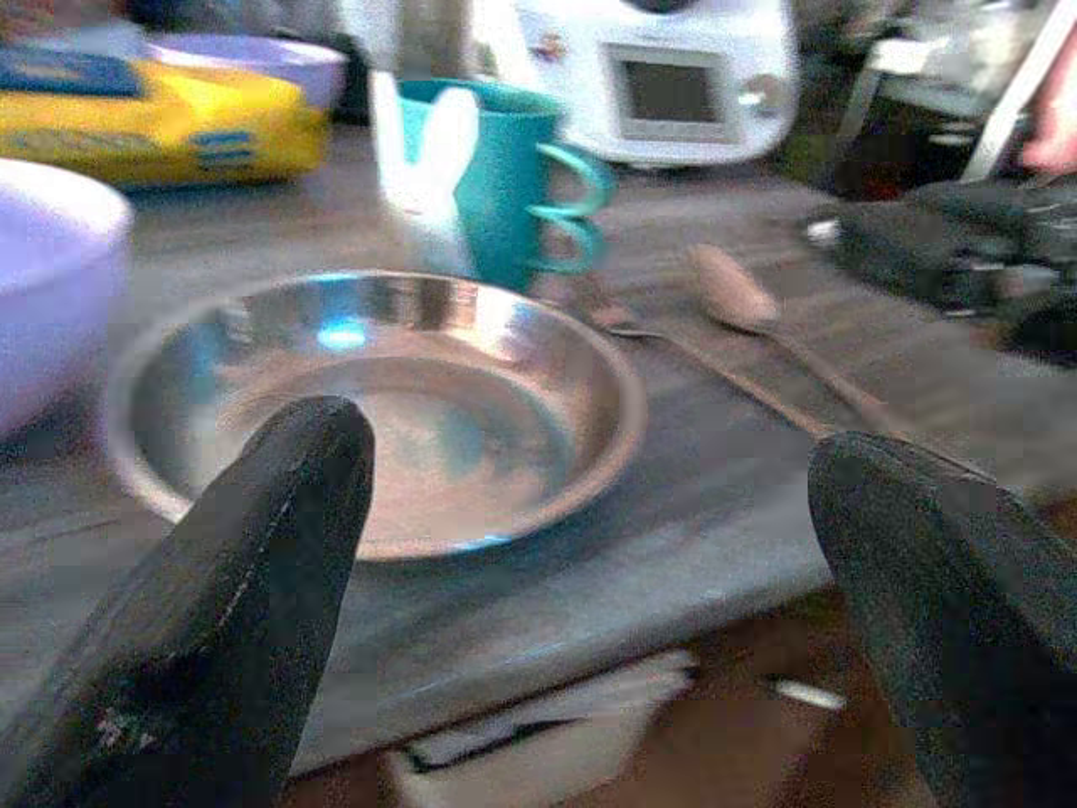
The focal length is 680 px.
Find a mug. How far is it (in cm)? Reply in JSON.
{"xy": [465, 150], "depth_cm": 25.7}
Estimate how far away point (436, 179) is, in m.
0.264
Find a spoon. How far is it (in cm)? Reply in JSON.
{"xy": [734, 298], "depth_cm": 33.6}
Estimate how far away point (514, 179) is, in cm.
26.7
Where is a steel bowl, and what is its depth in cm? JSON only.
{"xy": [507, 413], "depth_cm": 23.9}
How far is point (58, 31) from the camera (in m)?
0.461
